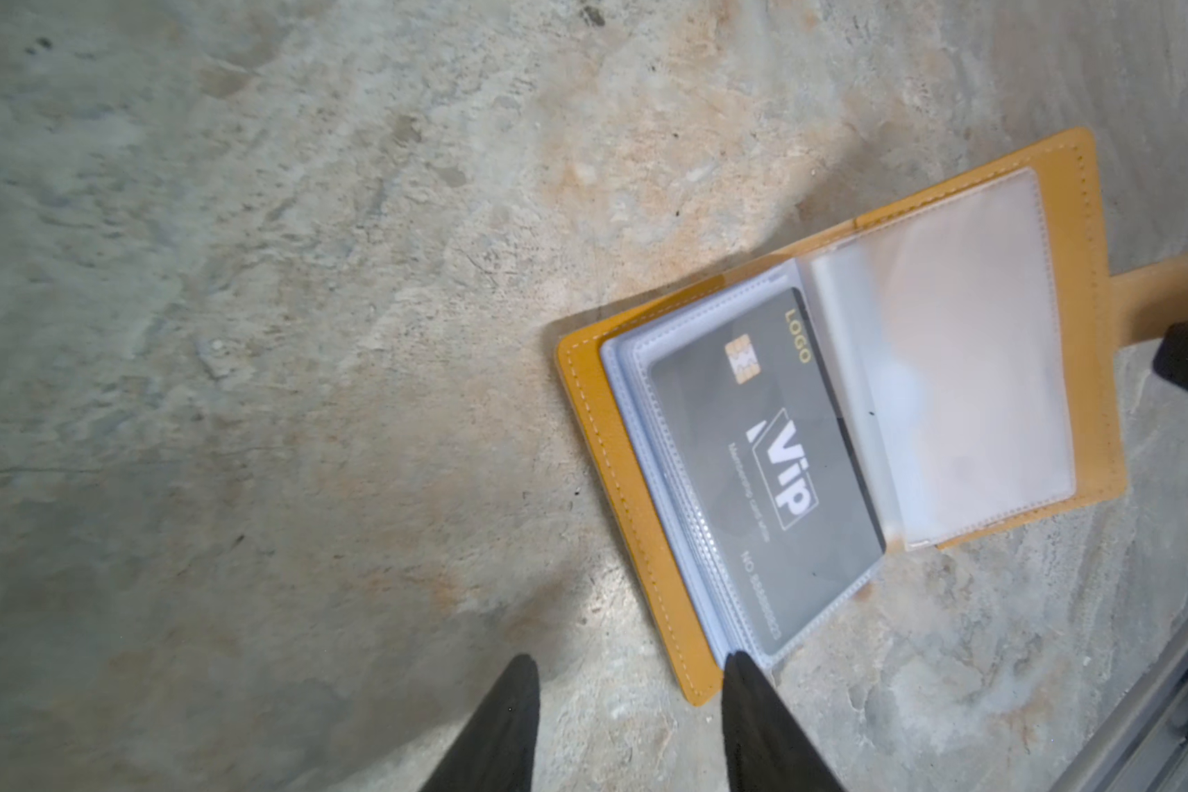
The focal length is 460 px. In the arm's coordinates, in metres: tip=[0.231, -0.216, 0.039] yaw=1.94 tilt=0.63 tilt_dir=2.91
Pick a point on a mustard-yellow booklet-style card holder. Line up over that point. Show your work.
Mustard-yellow booklet-style card holder: pixel (602, 457)
Where the gripper would land: (574, 617)
Gap right in the image ≈ 0.005 m
Gap up in the image ≈ 0.040 m
Image right, in the arm's axes = (cos(yaw), sin(yaw)) = (cos(1.94), sin(1.94)) = (-0.361, 0.933)
Image up, in the arm's axes = (-sin(yaw), cos(yaw)) = (-0.933, -0.361)
Move = gap right × image right + gap up × image up = 0.005 × (-0.361, 0.933) + 0.040 × (-0.933, -0.361) = (-0.039, -0.010) m
Target = tip + move = (0.231, -0.216) + (-0.039, -0.010) = (0.192, -0.226) m
Length of the move = √((-0.039)² + (-0.010)²) = 0.040 m
Already lined up (within 0.02 m)? 0.040 ≥ 0.02, so no
